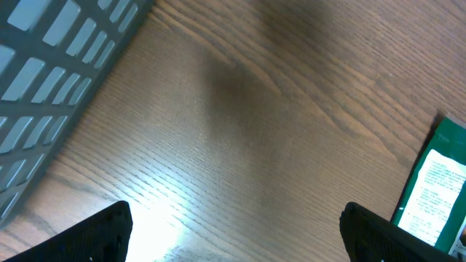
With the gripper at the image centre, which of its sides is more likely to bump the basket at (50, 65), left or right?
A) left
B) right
A)
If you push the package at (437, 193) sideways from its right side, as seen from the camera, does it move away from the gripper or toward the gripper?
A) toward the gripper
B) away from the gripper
A)
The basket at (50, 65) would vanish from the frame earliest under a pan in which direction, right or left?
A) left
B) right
B)
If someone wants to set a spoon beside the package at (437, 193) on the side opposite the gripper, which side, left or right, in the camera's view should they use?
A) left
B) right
B)
